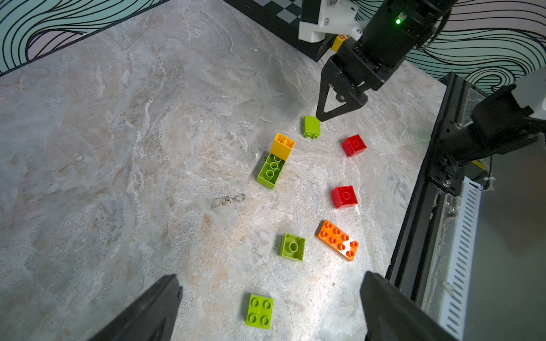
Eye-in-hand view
[request] Point x=453, y=22 vs point x=77, y=318, which is nearer the lens?
1: point x=453, y=22
2: point x=77, y=318
[reply] 2
[request] Depth order question: does point x=214, y=217 come after point x=97, y=93 going away from the camera?
1: No
2: Yes
[reply] 1
[request] When you look at this photo, can you tell me which of the two, point x=87, y=129 or point x=157, y=318, is positioned farther away from the camera that took it?
1: point x=87, y=129
2: point x=157, y=318
[reply] 1
